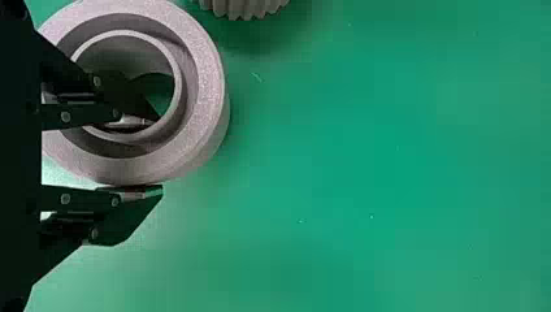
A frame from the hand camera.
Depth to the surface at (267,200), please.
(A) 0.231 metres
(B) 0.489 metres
A
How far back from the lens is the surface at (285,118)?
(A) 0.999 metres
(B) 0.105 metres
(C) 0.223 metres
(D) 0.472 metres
C
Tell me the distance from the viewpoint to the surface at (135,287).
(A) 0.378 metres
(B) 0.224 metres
B
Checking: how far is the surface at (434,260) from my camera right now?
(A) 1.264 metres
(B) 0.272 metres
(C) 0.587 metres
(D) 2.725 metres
B
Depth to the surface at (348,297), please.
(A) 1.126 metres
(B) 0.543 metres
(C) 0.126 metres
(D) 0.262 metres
D
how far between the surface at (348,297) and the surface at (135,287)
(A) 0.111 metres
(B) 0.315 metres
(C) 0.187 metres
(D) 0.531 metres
C
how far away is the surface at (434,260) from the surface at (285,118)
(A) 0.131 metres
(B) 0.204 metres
B
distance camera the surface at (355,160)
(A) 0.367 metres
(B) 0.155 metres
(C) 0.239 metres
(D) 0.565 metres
C
